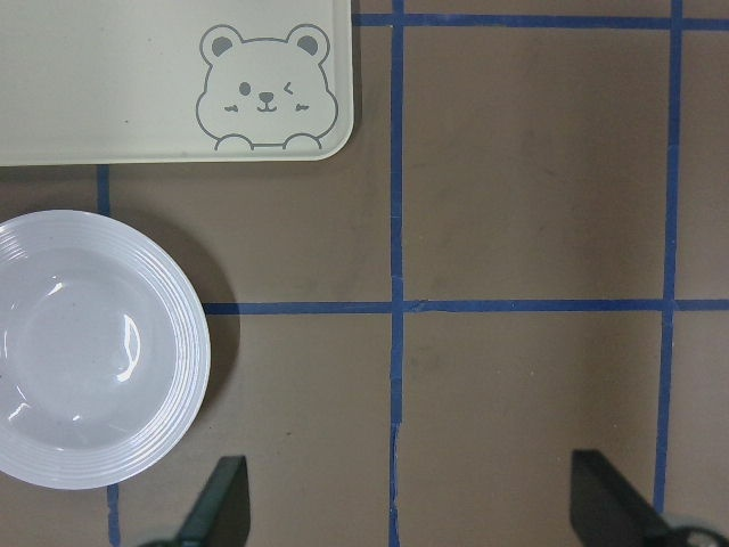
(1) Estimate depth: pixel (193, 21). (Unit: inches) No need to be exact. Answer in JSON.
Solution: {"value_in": 17}
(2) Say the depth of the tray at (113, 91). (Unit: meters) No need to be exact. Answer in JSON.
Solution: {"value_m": 0.43}
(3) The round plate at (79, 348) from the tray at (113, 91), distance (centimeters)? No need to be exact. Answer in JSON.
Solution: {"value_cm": 22}
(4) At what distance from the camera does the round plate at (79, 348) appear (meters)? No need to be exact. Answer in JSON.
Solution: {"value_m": 0.45}
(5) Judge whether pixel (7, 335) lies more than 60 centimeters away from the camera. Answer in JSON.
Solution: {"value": false}
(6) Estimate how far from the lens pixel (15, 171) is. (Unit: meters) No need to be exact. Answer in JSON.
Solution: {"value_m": 0.44}
